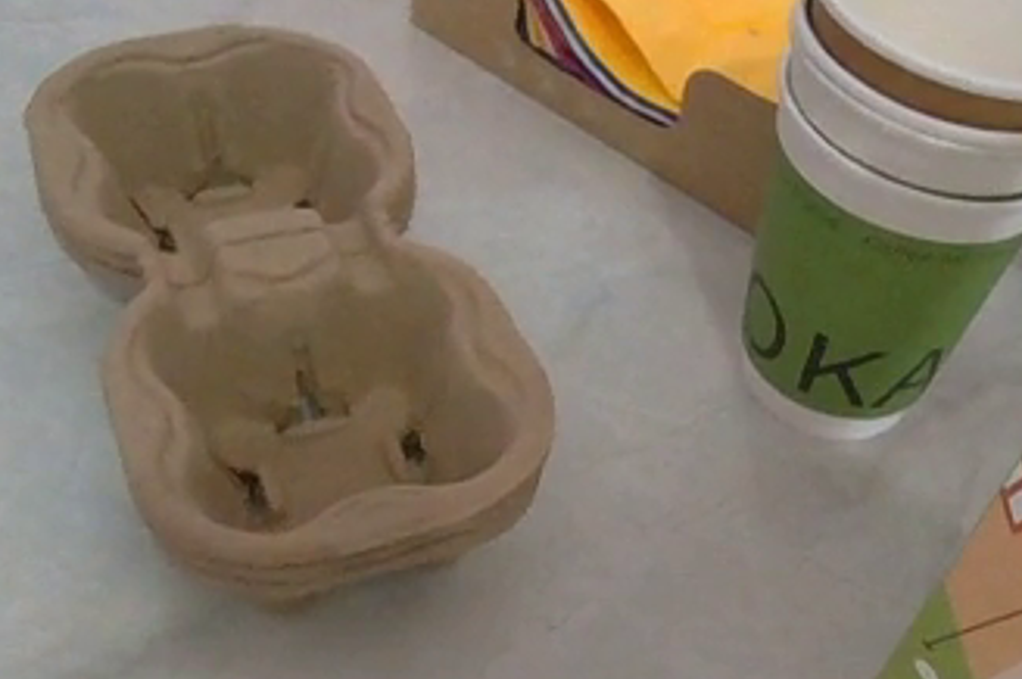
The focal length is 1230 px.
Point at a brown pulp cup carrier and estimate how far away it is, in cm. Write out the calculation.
Position in the image: (328, 394)
Edge pixels: (108, 355), (445, 252)
Apparent span = sqrt((445 - 108)**2 + (355 - 252)**2) = 352 px
Real span ~ 9.4 cm
Depth = focal length * real span / apparent span = 1230 * 9.4 / 352 = 32.8 cm
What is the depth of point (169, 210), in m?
0.40
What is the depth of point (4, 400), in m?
0.36
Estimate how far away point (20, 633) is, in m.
0.32
